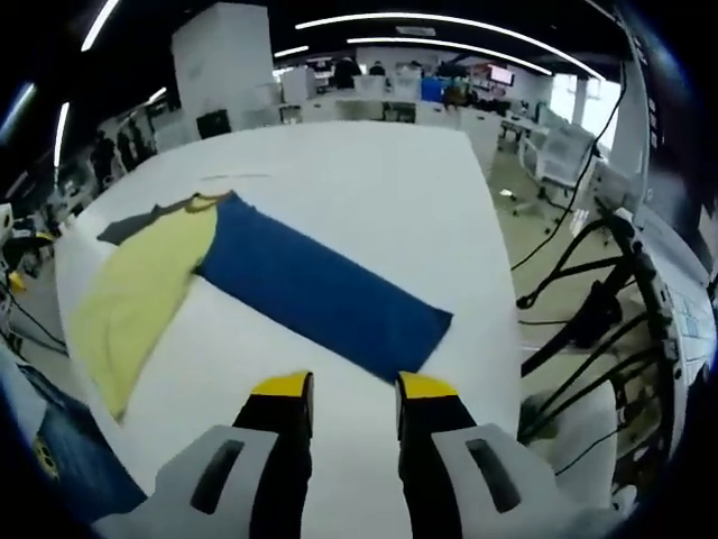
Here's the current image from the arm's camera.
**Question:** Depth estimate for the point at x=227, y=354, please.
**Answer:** 195mm

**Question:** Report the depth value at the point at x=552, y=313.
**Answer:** 1037mm

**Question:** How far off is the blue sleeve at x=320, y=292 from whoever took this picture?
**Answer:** 244mm

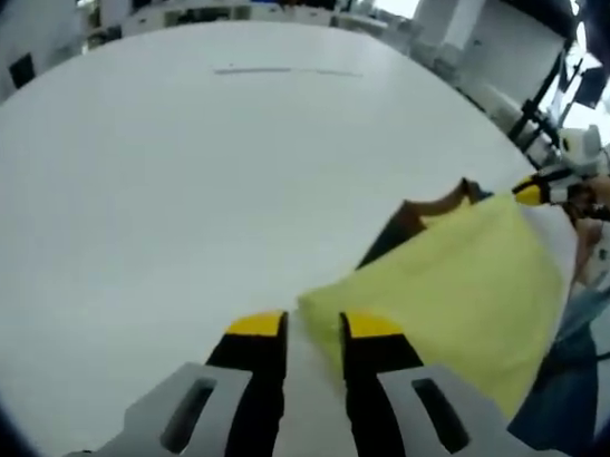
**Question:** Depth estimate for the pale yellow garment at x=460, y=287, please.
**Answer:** 162mm

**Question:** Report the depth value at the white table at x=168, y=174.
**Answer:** 176mm

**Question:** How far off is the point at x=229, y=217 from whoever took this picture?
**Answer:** 166mm

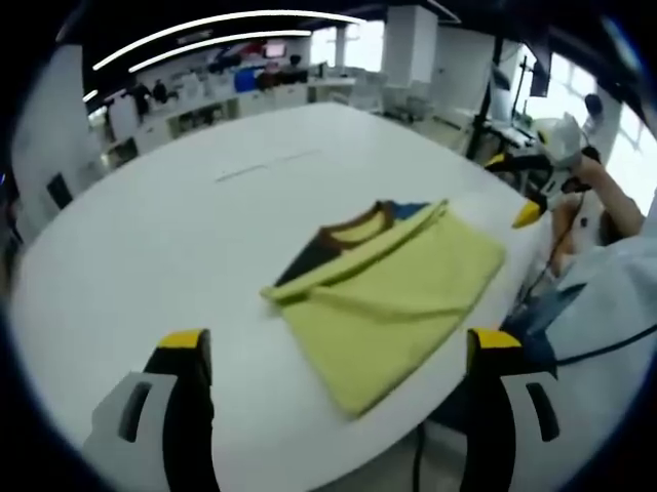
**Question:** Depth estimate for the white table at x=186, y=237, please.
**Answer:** 317mm

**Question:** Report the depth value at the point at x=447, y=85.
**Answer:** 3183mm

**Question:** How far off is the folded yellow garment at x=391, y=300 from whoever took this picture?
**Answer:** 252mm

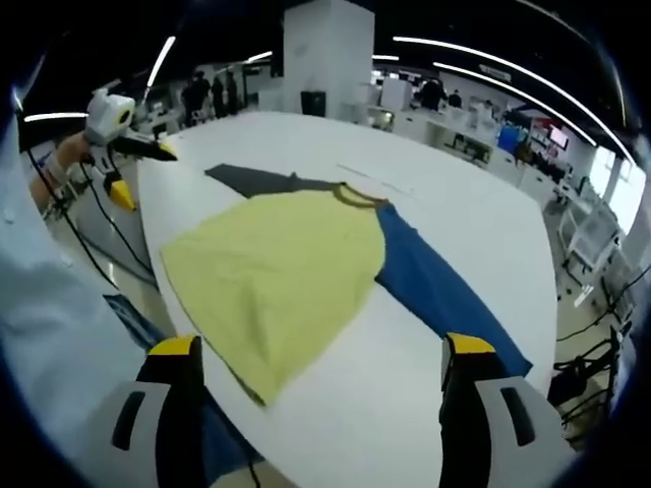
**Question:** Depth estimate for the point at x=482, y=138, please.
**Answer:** 1571mm

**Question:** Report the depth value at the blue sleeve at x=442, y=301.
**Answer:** 279mm

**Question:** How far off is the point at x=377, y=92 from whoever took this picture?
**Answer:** 2163mm

